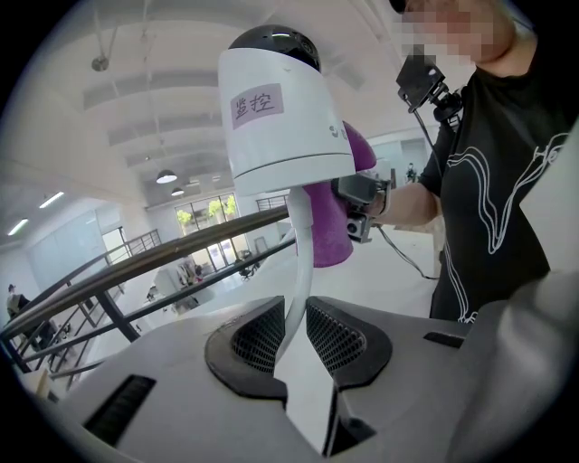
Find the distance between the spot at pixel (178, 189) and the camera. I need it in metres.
4.71m.
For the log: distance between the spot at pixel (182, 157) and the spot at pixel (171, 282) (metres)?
5.86m.
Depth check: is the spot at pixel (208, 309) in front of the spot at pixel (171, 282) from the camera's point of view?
Yes.
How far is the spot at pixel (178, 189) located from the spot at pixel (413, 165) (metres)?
9.29m.
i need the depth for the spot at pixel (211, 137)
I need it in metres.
3.62m.
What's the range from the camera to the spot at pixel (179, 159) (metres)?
3.79m.
